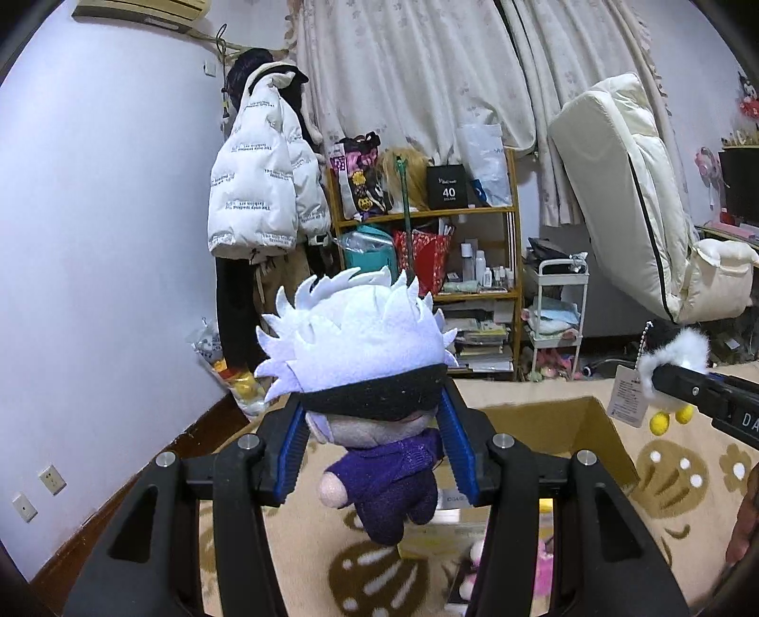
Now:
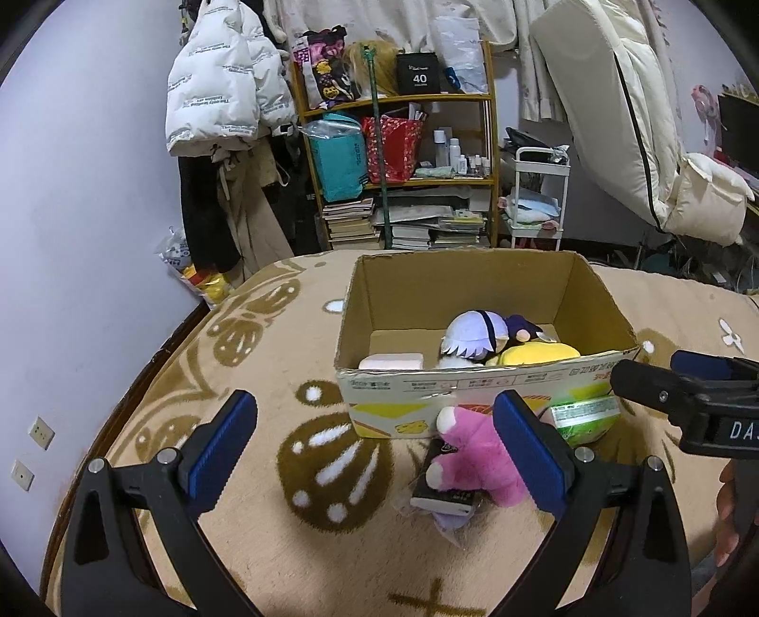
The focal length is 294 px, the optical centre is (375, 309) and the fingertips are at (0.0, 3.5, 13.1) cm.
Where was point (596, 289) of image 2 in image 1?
[608, 433]
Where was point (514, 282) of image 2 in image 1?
[538, 427]
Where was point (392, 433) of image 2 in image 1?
[429, 555]
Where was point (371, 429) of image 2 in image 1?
[413, 553]
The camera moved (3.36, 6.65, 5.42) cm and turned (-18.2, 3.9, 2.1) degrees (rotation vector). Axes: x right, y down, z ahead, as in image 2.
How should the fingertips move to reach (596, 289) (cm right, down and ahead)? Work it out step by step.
Match in image 1: (608, 433)
Lens distortion: too large to triangulate
Depth by eye ≈ 23.3 cm
Right of the camera ≈ 22.2 cm
Down from the camera ≈ -2.0 cm
Offset = (right, down, depth) − fingertips = (22.2, -2.0, 23.3) − (0.0, 3.5, 13.1) = (22.2, -5.5, 10.2) cm
Would the fingertips close on that exact spot? no
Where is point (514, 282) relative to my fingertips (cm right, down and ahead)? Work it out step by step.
Match in image 1: (538, 427)
Lens distortion: too large to triangulate
Depth by eye ≈ 29.6 cm
Right of the camera ≈ 15.3 cm
Down from the camera ≈ -3.0 cm
Offset = (right, down, depth) − fingertips = (15.3, -3.0, 29.6) − (0.0, 3.5, 13.1) = (15.3, -6.5, 16.5) cm
Would the fingertips close on that exact spot? no
